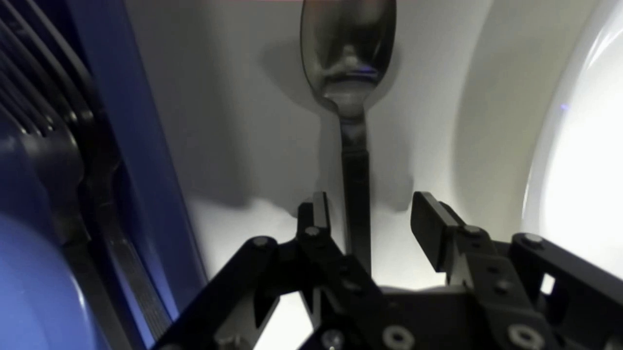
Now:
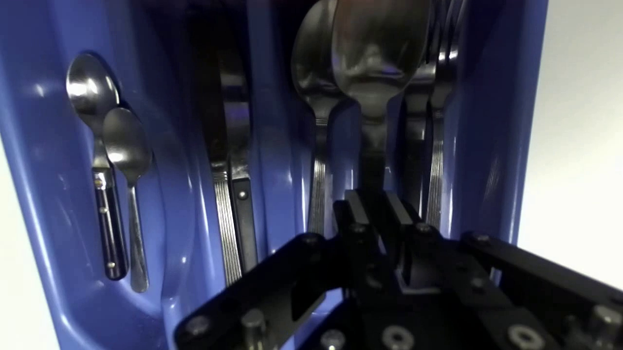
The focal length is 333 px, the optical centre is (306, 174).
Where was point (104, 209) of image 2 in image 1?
out of view
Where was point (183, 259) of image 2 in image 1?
out of view
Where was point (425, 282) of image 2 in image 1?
on the gripper
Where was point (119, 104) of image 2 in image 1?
out of view
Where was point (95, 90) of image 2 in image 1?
out of view
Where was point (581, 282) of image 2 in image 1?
on the gripper
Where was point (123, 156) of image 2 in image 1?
out of view
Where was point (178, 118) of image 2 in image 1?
out of view
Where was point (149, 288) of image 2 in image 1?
out of view
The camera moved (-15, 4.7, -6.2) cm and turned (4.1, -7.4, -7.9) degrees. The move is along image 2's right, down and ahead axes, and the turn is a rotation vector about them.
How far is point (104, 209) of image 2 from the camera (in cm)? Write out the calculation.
In image 1: out of view, so can't triangulate
Estimated depth: about 21.9 cm
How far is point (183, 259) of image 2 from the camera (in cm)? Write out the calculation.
In image 1: out of view, so can't triangulate
Estimated depth: about 21.8 cm
